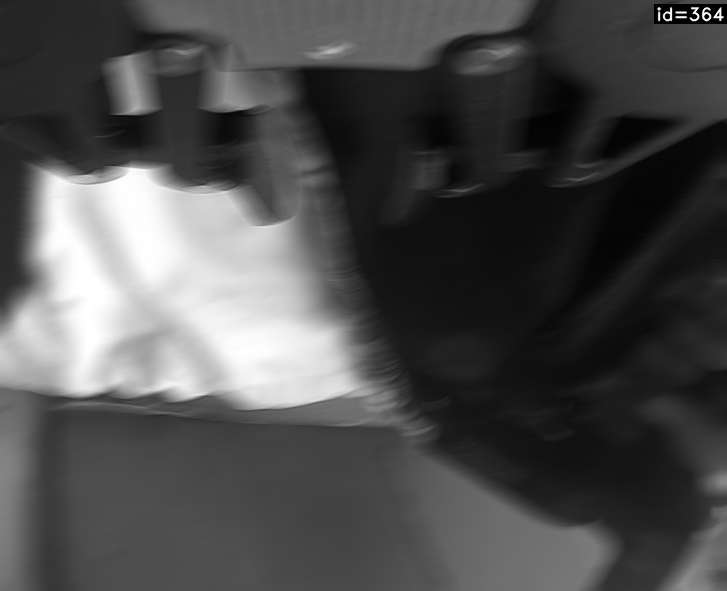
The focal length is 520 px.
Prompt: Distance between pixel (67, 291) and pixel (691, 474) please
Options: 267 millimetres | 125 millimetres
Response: 267 millimetres

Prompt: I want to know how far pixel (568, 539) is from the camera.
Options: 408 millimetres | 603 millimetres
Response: 408 millimetres

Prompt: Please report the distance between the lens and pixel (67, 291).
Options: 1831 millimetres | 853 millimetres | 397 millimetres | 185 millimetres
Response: 185 millimetres

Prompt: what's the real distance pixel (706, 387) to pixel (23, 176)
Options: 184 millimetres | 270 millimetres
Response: 270 millimetres

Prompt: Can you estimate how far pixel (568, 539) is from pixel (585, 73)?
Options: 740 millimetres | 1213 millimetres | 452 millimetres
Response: 452 millimetres

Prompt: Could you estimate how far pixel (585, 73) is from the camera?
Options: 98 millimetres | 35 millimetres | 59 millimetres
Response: 59 millimetres

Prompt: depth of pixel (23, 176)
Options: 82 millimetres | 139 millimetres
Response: 139 millimetres

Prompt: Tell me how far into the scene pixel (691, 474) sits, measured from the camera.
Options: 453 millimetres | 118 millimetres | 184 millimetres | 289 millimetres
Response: 184 millimetres

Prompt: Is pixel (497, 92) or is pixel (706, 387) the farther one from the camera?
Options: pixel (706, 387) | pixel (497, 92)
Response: pixel (706, 387)

